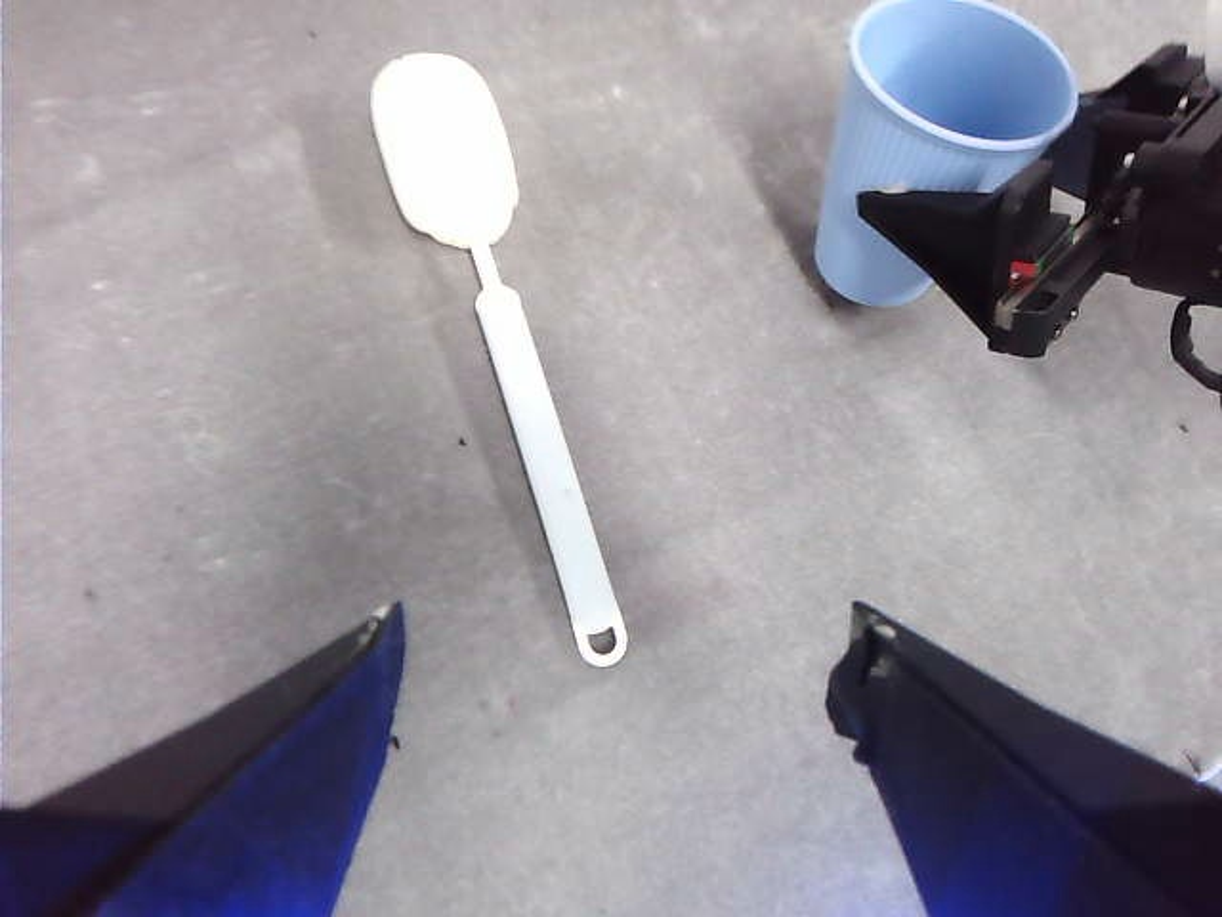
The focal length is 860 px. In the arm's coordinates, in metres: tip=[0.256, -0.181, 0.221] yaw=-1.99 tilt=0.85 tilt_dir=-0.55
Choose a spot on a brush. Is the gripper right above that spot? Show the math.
Brush: pixel (548, 459)
Spot straight below the gripper: (544, 820)
Error right in the image ≈ -0.005 m
Error up in the image ≈ 0.137 m
Image right, in the arm's axes = (cos(yaw), sin(yaw)) = (cos(-1.99), sin(-1.99)) = (-0.407, -0.913)
Image up, in the arm's axes = (-sin(yaw), cos(yaw)) = (0.913, -0.407)
Move = error right × image right + error up × image up = -0.005 × (-0.407, -0.913) + 0.137 × (0.913, -0.407) = (0.127, -0.051) m
Goal = tip + move = (0.256, -0.181) + (0.127, -0.051) = (0.383, -0.232) m
Distance to move = √(0.127² + (-0.051)²) = 0.137 m
Lined up (within 0.02 m)? 0.137 ≥ 0.02, so no
